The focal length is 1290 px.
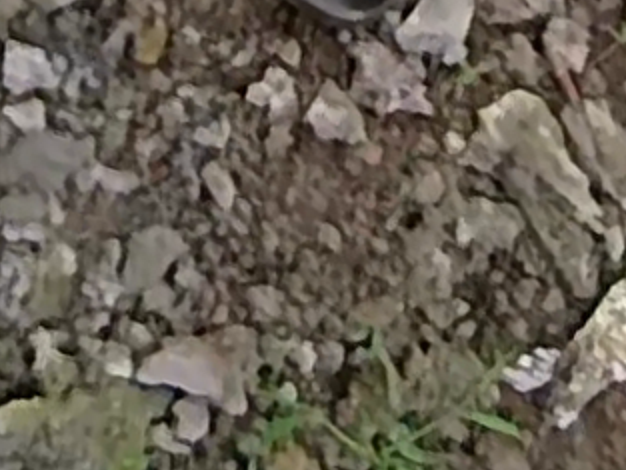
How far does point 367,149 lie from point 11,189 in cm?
15.1

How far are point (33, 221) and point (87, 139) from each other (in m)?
0.043

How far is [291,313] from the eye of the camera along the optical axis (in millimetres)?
549

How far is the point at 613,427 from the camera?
1.871 ft

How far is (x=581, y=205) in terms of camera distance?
584mm

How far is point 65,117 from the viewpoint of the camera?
0.550 metres

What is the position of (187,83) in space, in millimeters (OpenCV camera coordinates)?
(-53, -64, 554)

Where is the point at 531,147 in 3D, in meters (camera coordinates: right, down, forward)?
(0.098, -0.040, 0.581)

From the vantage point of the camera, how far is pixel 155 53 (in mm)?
555

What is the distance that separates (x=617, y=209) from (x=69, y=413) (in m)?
0.259

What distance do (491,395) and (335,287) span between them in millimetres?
84

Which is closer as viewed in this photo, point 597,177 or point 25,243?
point 25,243

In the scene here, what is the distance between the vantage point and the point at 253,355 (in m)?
0.540

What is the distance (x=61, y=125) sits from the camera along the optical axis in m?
0.549

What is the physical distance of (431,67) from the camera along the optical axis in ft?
1.902

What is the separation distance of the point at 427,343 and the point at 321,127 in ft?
0.342

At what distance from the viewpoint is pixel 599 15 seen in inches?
24.64

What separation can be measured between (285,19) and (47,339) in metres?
0.170

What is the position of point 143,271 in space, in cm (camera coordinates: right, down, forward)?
(-6.9, 1.5, 53.6)
